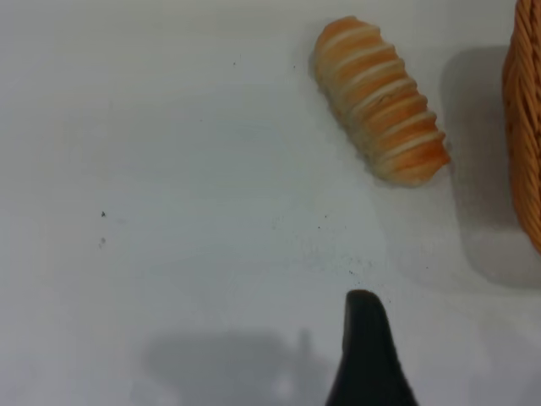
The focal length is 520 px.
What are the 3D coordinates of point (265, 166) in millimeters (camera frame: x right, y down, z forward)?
(-8, -35, 416)

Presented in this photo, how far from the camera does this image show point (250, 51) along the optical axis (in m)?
0.440

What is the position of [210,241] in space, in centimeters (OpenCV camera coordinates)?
(-5.0, 2.5, 39.8)

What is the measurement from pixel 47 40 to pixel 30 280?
0.197m

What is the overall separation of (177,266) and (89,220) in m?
0.076

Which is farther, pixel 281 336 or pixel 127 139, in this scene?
pixel 127 139

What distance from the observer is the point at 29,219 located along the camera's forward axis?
1.286 ft

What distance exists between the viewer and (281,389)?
0.374 metres

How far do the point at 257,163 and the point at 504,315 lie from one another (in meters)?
0.224

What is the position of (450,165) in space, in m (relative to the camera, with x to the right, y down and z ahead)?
(0.143, -0.036, 0.428)

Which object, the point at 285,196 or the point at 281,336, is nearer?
the point at 281,336

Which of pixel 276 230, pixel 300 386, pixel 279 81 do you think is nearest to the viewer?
pixel 300 386

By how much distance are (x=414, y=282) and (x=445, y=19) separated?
236 mm

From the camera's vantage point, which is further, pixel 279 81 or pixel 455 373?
pixel 279 81

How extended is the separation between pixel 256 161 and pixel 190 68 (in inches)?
3.81

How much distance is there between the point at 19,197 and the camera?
15.57 inches

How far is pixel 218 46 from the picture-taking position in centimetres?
43.9

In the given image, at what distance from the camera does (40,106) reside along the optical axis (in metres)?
0.415

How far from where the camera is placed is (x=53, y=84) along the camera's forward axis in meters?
0.420

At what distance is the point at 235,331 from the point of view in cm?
38.2

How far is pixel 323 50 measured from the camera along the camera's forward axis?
0.413 metres

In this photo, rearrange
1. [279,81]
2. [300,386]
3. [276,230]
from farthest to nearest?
[279,81] → [276,230] → [300,386]

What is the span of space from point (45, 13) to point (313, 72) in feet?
0.749
